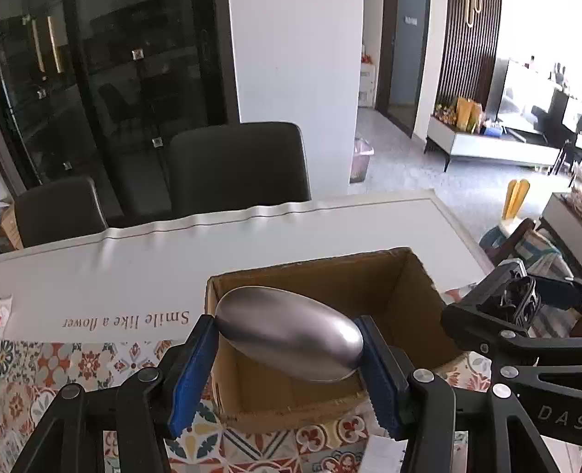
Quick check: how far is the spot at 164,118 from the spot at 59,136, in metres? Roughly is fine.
That's roughly 0.71 m.
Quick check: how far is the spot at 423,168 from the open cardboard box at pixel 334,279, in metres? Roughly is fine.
That's roughly 2.30 m.
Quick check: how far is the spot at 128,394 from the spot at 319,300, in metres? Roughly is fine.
That's roughly 0.29 m.
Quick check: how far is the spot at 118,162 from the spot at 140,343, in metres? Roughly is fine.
That's roughly 1.37 m.
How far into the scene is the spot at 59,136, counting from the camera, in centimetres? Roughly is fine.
Close to 117 cm.
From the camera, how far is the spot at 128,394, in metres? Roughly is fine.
About 0.06 m.
